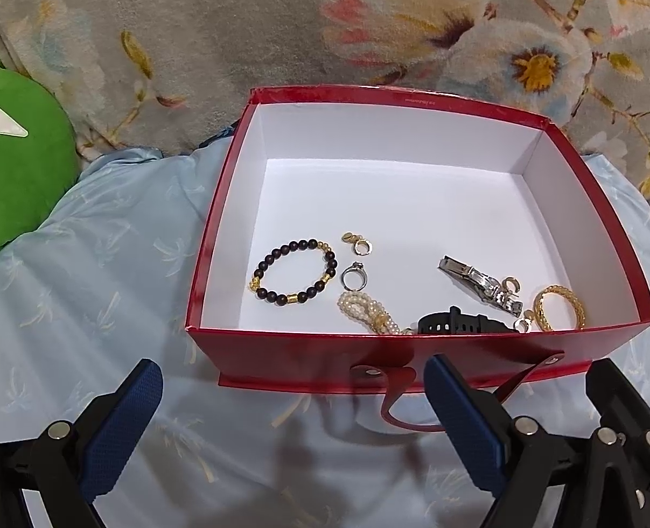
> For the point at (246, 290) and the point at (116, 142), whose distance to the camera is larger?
Ranking the point at (246, 290) and the point at (116, 142) by depth, the farther comes out as the point at (116, 142).
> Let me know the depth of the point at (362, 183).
Along the camera's viewing axis, the point at (362, 183) is 0.333 m out.
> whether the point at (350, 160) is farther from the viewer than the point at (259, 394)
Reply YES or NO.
YES
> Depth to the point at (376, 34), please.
Measured from the camera, the point at (376, 34) is 0.286 m away.
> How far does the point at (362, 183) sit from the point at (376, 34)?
The Euclidean distance from the point at (376, 34) to the point at (362, 183) measures 0.166 m.
